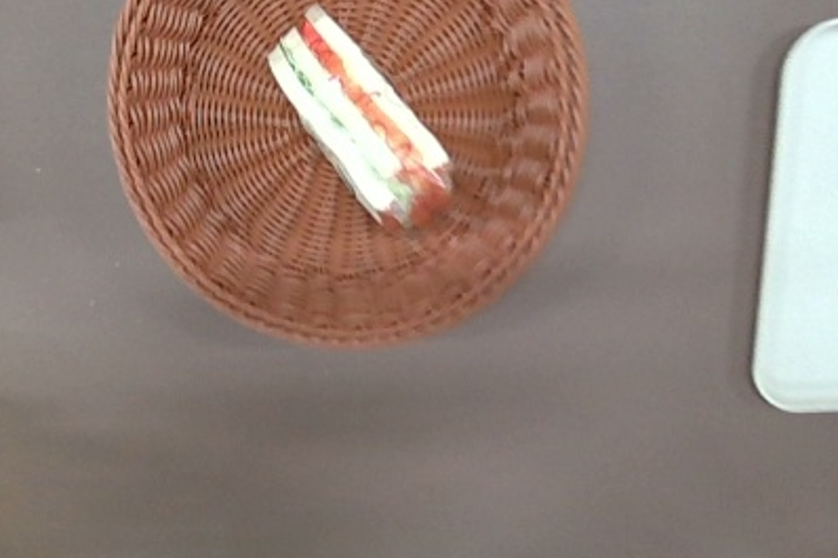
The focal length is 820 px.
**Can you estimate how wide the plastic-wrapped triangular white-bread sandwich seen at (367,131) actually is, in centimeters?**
around 5.2 cm

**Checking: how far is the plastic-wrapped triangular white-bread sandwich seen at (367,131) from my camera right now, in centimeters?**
around 45.7 cm

